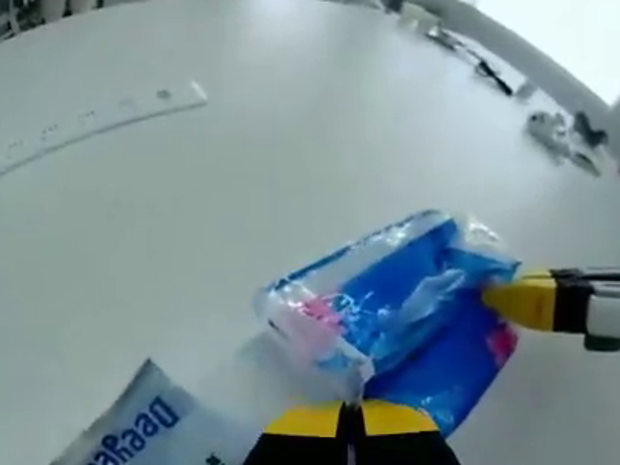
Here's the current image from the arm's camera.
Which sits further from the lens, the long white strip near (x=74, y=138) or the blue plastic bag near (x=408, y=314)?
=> long white strip
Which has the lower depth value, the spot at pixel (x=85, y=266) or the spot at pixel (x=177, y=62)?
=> spot at pixel (x=85, y=266)
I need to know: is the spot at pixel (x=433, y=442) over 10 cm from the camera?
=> No.
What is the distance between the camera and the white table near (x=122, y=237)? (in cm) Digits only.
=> 19.1
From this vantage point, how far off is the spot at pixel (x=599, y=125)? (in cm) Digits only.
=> 131.0
